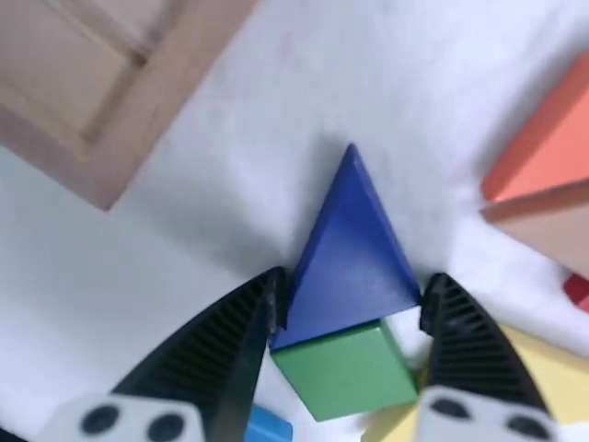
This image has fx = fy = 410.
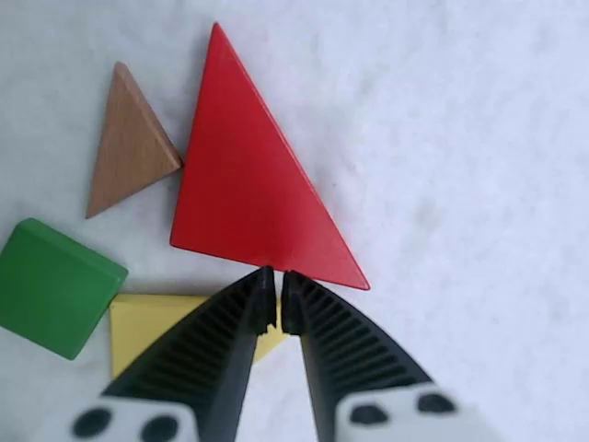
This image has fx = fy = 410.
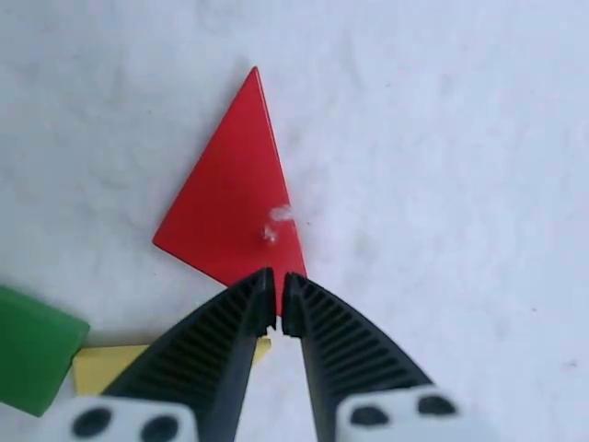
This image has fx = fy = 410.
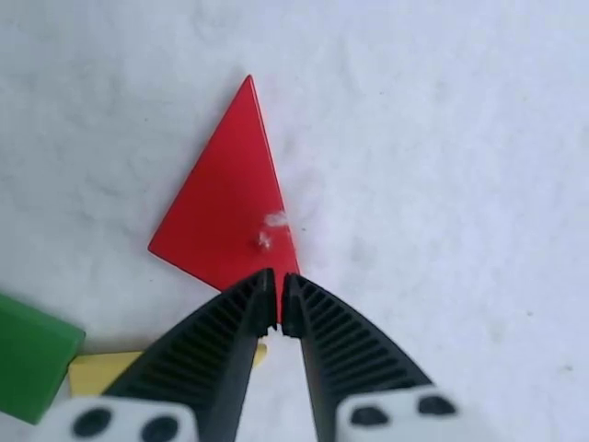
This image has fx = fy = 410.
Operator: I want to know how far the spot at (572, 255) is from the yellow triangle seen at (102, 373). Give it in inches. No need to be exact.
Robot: 7
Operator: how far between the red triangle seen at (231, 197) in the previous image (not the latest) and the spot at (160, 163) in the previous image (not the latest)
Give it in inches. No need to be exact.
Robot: 1
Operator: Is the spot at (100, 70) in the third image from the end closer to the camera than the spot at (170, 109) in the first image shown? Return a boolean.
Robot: False
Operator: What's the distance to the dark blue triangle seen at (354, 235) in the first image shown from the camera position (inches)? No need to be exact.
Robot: 4
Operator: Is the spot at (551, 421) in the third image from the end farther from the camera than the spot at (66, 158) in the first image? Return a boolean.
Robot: True
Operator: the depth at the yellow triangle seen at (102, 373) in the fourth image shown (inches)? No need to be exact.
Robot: 5
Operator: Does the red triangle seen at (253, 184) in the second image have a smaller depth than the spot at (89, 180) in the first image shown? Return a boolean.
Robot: False
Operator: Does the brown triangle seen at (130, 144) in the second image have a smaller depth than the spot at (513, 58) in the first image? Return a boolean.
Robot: False
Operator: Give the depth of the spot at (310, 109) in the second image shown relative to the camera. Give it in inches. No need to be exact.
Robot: 5
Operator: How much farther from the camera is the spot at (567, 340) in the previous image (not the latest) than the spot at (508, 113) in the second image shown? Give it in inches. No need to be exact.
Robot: 1
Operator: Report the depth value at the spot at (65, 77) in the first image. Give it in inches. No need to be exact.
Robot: 3
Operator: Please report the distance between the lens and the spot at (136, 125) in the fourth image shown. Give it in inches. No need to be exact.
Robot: 5
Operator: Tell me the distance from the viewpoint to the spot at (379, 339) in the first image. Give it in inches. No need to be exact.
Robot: 4
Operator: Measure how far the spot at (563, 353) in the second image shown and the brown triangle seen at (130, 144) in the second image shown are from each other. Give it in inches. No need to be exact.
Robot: 6
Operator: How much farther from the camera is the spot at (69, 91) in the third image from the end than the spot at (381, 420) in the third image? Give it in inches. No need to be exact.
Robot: 2
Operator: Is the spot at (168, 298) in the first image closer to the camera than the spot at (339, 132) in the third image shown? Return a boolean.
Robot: True
